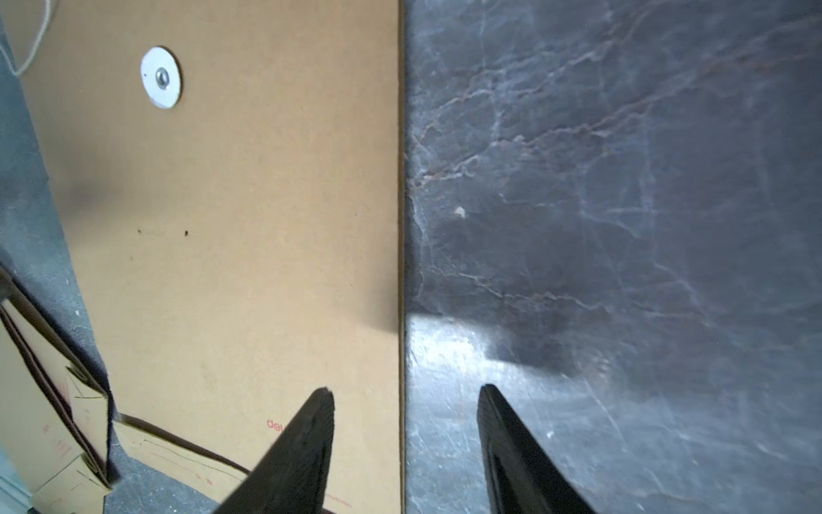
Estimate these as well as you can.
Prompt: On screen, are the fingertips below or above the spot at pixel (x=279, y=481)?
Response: above

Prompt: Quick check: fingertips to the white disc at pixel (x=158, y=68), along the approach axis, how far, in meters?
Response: 0.095 meters

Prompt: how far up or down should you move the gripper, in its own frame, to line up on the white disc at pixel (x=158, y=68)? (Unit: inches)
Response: up by 3.9 inches

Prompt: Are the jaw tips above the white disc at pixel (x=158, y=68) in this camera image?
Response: no

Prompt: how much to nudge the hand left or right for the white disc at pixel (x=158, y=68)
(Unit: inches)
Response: left by 4.7 inches

